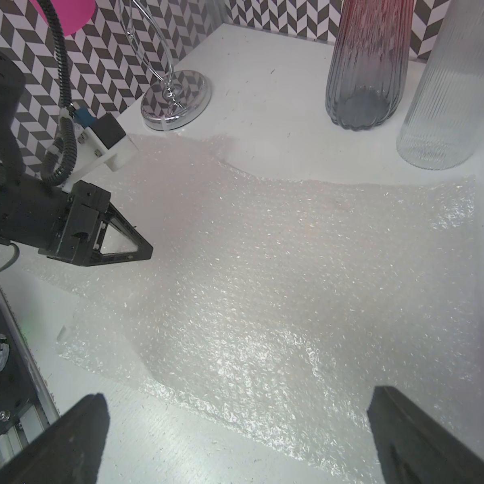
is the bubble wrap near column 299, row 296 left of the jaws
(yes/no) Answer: no
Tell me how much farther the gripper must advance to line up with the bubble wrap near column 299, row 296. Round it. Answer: ~7 inches
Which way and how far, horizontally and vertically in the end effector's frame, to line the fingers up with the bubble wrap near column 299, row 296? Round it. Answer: right: 4 inches / down: 4 inches
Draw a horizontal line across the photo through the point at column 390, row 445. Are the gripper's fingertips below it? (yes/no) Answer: no
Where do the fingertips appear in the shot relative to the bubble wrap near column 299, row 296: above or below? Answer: below
